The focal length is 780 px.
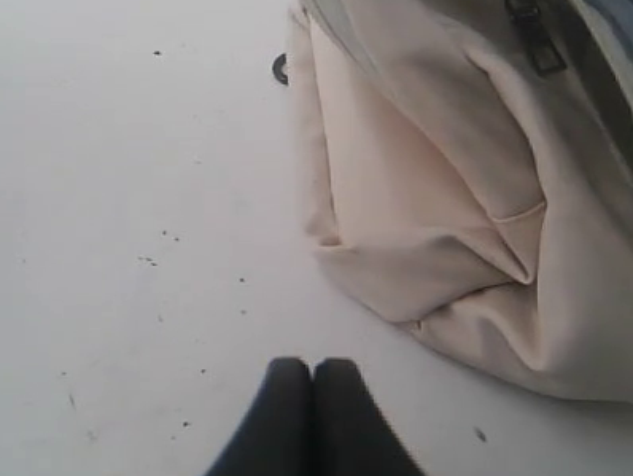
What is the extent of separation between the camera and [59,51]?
43.1cm

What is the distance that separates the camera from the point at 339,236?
29.8 centimetres

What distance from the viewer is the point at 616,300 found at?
223 mm

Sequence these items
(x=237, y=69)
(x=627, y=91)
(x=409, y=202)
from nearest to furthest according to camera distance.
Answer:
(x=627, y=91) → (x=409, y=202) → (x=237, y=69)

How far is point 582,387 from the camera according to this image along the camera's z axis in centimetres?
24.6

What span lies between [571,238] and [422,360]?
83mm

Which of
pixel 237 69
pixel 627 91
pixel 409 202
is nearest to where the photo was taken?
pixel 627 91

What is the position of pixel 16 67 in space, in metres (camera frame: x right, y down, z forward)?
(-0.162, -0.092, 0.420)

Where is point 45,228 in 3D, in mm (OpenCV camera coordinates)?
(-115, -4, 332)

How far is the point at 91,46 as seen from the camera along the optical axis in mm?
435

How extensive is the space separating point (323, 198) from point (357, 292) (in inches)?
1.70

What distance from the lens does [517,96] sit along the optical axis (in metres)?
0.225

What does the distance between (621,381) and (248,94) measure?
236mm

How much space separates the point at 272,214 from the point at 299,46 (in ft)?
0.334

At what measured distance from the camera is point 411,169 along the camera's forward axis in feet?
0.942

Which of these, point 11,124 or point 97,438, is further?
point 11,124

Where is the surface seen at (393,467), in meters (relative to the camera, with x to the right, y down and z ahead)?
(0.008, 0.025, 0.087)

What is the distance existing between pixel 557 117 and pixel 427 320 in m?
0.087

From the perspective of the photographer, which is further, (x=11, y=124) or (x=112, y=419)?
(x=11, y=124)

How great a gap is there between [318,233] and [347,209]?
15mm

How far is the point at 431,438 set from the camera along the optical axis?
0.864ft

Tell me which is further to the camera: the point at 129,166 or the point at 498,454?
the point at 129,166

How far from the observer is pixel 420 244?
0.877 ft
